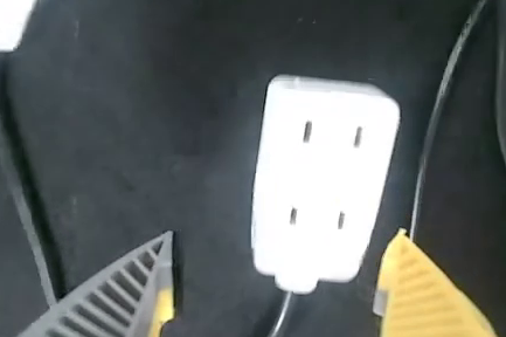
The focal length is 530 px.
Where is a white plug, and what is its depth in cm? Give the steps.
Location: (328, 131)
Opposite edges: (255, 178), (381, 195)
Size in pixels = √((381 - 255)² + (195 - 178)²) = 127 px
Real size ≈ 3.1 cm
Depth = focal length · real size / size in pixels = 530 · 3.1 / 127 = 12.9 cm
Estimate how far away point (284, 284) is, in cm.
14.3
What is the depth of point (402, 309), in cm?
10.2
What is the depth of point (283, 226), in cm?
13.5
